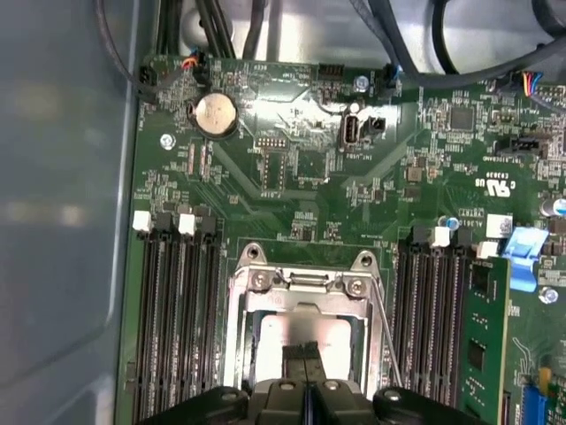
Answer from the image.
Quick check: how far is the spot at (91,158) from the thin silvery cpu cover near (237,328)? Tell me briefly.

About 10.0 centimeters, straight-line.

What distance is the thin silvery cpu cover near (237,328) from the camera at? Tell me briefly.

Looks like 17.0 centimeters.

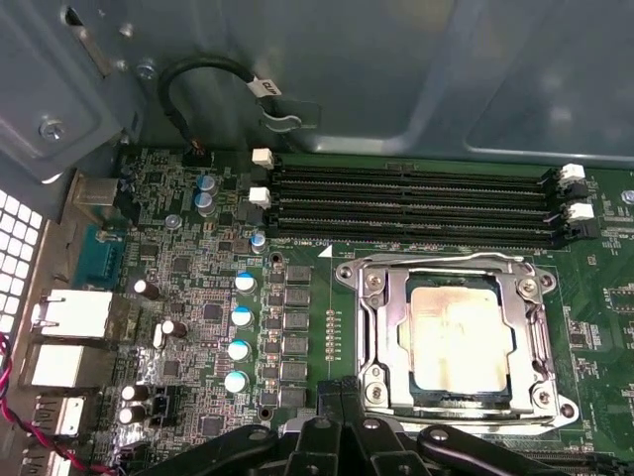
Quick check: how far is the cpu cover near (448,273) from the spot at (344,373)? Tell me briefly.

About 6.4 centimeters, straight-line.

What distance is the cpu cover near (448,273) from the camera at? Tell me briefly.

Looks like 17.8 centimeters.

